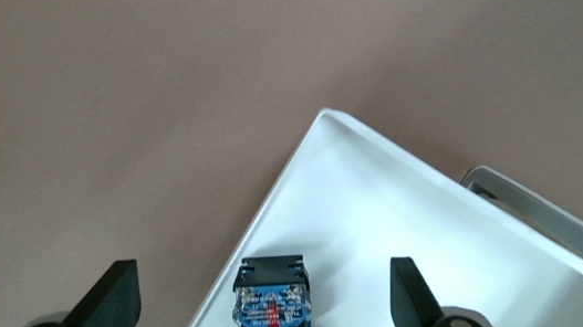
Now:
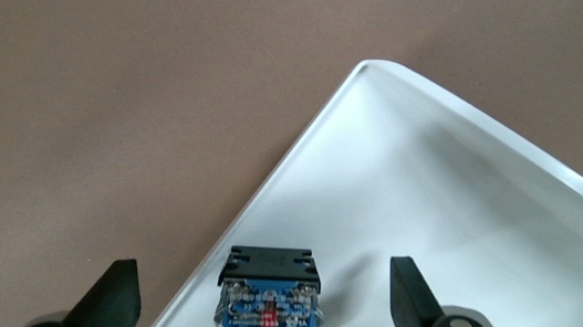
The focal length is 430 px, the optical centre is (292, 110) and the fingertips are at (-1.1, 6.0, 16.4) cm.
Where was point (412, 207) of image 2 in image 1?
[382, 213]
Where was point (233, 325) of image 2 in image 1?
[247, 320]
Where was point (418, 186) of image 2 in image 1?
[384, 196]
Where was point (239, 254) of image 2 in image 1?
[247, 266]
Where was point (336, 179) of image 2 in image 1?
[316, 198]
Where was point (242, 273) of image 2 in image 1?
[249, 283]
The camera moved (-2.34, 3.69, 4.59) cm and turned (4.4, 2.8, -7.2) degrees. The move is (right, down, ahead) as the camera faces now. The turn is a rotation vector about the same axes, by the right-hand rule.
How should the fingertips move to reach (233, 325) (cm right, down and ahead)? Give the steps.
Match in image 1: (247, 320)
Lens distortion: small
Corrected for the turn = (247, 320) rotated by (-4.4, -2.8, 7.2) degrees = (194, 355)
Disparity in x = 194 - 233 = -39 px
Pixels from centre = 194 - 292 = -98 px
Depth = (focal length · move right - pixels from centre · move ahead) / disparity = (430 · (-2.34) - (-98) · 4.59) / (-39) = (-1006.2 - (-449.82)) / (-39) = -556.38 / (-39) = 14.3 cm
Right of the camera = (x - centre x) · depth / focal length = (233 - 292) · 14.3 / 430 = -2.0 cm
Down from the camera = (y - centre y) · depth / focal length = (325 - 110) · 14.3 / 430 = 7.2 cm
Offset = (right, down, depth) - fingertips = (-2.0, 7.2, 14.3) - (-1.1, 6.0, 16.4) = (-0.9, 1.2, -2.1) cm
Would closing now pinch that exact spot? maybe
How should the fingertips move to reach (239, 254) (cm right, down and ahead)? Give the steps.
Match in image 1: (247, 266)
Lens distortion: small
Corrected for the turn = (247, 266) rotated by (-4.4, -2.8, 7.2) degrees = (202, 297)
Disparity in y = 297 - 254 = 43 px
Pixels from centre = 297 - 110 = 187 px
Depth = (focal length · move down - pixels from centre · move ahead) / disparity = (430 · 3.69 - 187 · 4.59) / 43 = (1586.7 - 858.33) / 43 = 728.37 / 43 = 16.9 cm
Right of the camera = (x - centre x) · depth / focal length = (239 - 292) · 16.9 / 430 = -2.1 cm
Down from the camera = (y - centre y) · depth / focal length = (254 - 110) · 16.9 / 430 = 5.7 cm
Offset = (right, down, depth) - fingertips = (-2.1, 5.7, 16.9) - (-1.1, 6.0, 16.4) = (-1.0, -0.3, 0.5) cm
Would closing now pinch that exact spot? maybe
